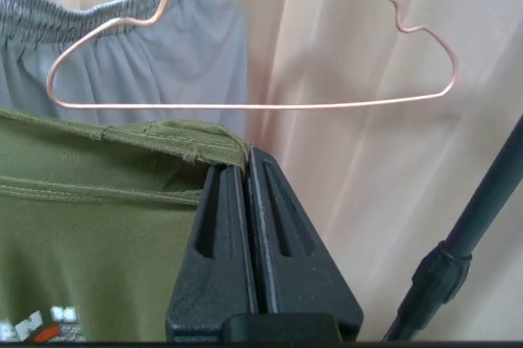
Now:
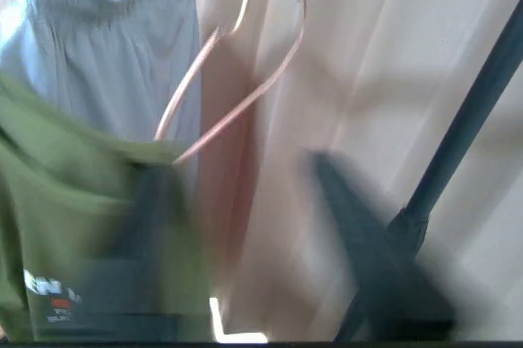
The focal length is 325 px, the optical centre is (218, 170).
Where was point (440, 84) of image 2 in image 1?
[471, 100]
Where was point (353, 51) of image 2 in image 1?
[373, 68]
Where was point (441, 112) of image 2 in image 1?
[473, 129]
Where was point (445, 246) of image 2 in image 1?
[482, 271]
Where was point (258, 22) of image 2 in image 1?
[272, 41]
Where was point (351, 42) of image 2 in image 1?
[371, 58]
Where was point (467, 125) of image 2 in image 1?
[517, 157]
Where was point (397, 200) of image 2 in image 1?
[426, 222]
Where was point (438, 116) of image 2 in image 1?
[470, 134]
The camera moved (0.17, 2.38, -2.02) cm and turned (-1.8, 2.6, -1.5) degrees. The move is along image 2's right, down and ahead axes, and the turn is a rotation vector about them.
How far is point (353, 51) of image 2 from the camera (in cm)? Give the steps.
Same point in image 1: (373, 68)
Lens distortion: small
With the camera's turn undone = (373, 68) rotated by (1.8, -2.6, 1.5) degrees = (359, 63)
Shift in y = 63 - 51 = 12 px
Pixels from centre = 63 - 170 = -107 px
Depth = (focal length * move down - pixels from centre * move ahead) / shift = (325 * 2.38 - (-107) * (-2.02)) / 12 = (773.5 - 216.14) / 12 = 557.36 / 12 = 46.4 cm
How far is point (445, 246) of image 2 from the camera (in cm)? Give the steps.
Same point in image 1: (482, 271)
Lens distortion: too large to triangulate
Estimated depth ≈ 54.0 cm
